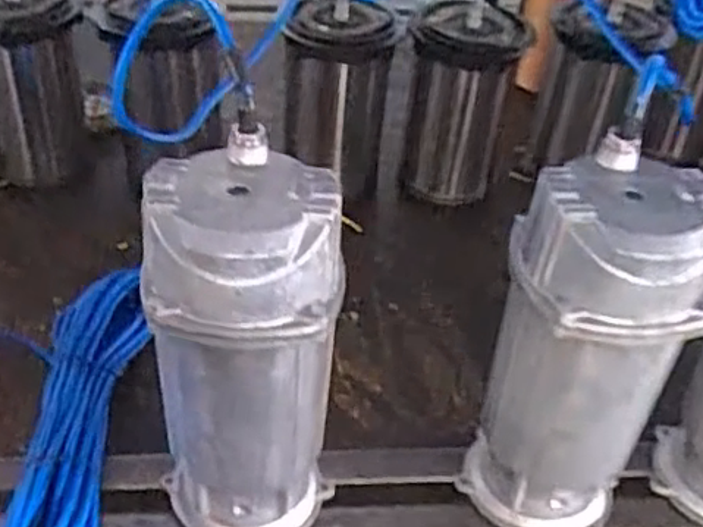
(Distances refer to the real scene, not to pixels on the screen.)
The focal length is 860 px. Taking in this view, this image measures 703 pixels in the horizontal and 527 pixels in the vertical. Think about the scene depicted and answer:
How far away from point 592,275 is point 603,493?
9.94 inches

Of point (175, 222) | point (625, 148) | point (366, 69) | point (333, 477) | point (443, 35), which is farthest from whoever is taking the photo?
point (366, 69)

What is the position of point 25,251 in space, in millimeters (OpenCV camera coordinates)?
(-404, -12, 1070)

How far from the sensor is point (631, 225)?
56.0cm

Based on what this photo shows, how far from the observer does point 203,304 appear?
52.8 cm

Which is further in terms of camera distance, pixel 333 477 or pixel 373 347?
pixel 373 347

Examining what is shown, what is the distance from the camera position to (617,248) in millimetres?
546

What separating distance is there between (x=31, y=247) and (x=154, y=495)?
1.535 feet

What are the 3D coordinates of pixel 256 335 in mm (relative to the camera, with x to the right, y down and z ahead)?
(-61, 46, 541)

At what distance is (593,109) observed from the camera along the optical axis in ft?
3.67

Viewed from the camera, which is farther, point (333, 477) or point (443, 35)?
point (443, 35)

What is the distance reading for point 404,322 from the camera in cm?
92.9

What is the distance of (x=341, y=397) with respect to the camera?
827 mm

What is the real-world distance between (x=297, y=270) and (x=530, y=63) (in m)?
0.74

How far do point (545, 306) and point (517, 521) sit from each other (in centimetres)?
22.2

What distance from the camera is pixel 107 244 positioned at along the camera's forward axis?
1029 millimetres

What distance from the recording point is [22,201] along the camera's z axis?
106.2 centimetres

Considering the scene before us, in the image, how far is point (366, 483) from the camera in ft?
2.45

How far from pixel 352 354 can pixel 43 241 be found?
0.42 meters

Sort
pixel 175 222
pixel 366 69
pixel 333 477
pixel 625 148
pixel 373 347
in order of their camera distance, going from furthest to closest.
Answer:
pixel 366 69
pixel 373 347
pixel 333 477
pixel 625 148
pixel 175 222

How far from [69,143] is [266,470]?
610mm

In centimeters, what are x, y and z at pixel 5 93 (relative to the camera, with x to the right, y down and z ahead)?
(-40.5, -19.4, 103.7)

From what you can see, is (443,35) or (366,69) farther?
(366,69)
